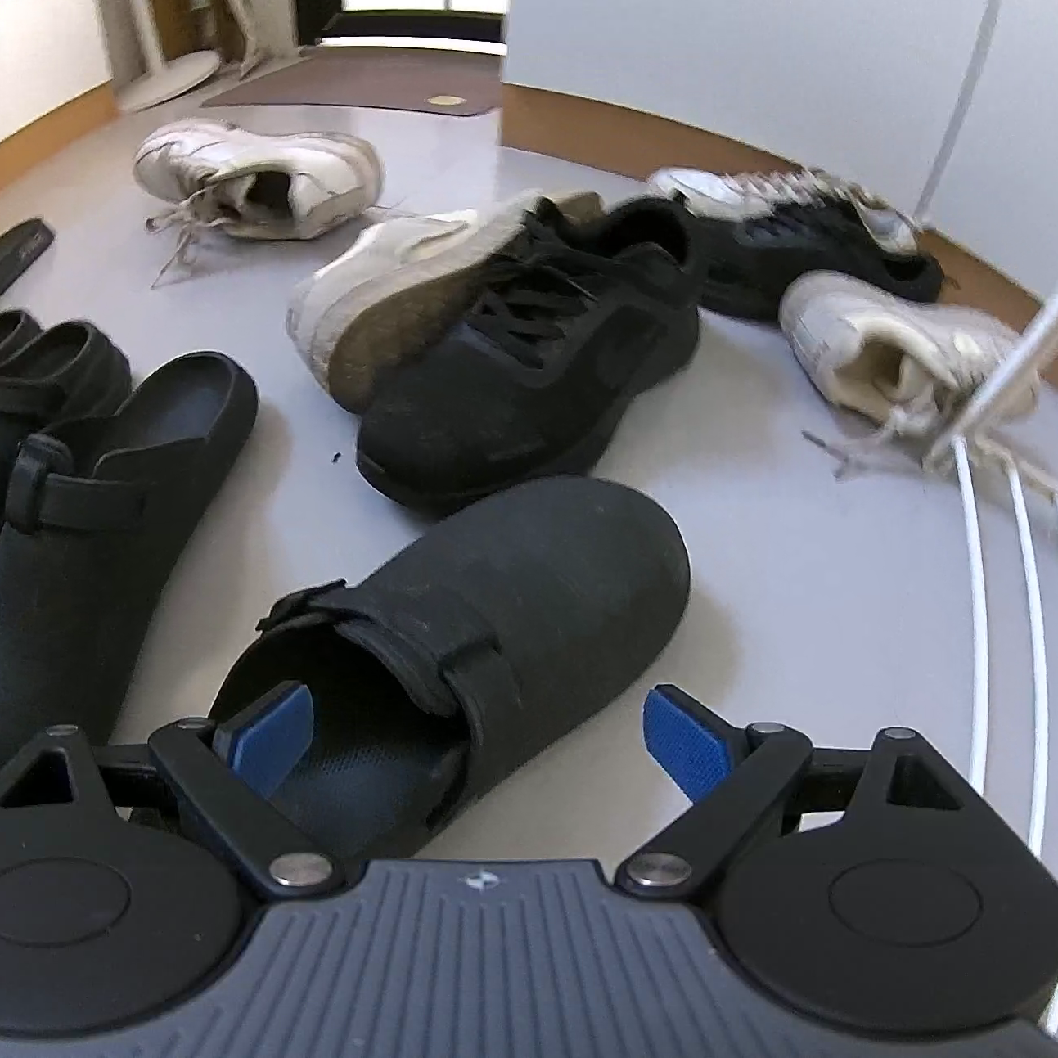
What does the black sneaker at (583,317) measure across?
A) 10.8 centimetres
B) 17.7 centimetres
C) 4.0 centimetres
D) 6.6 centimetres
A
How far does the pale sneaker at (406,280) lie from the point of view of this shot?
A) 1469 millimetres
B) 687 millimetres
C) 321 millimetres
C
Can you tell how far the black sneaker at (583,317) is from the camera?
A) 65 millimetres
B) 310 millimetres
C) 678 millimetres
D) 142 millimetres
B
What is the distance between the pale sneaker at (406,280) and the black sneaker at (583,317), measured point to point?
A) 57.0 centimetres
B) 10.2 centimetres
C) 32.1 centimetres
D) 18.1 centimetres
B
